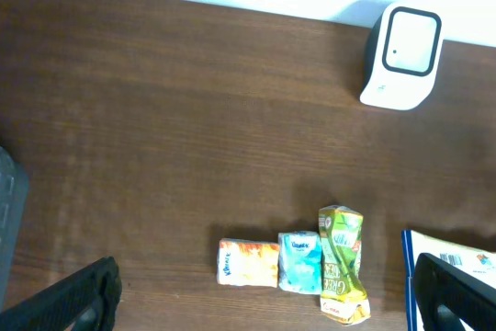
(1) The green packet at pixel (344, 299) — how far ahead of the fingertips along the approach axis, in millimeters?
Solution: The green packet at pixel (344, 299) is 173 mm ahead.
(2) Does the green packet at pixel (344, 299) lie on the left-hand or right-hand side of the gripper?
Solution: Hmm, right.
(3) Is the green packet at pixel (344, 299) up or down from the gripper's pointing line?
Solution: In gripper coordinates, the vertical direction toward the green packet at pixel (344, 299) is down.
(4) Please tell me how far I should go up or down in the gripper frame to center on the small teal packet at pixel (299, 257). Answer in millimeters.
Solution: The TCP, moving up or down in the gripper's own frame to center on the small teal packet at pixel (299, 257), needs to go 191 mm down.
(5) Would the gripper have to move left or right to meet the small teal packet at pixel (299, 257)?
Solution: Should be right.
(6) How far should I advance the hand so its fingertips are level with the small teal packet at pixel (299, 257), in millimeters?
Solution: 210 mm ahead.
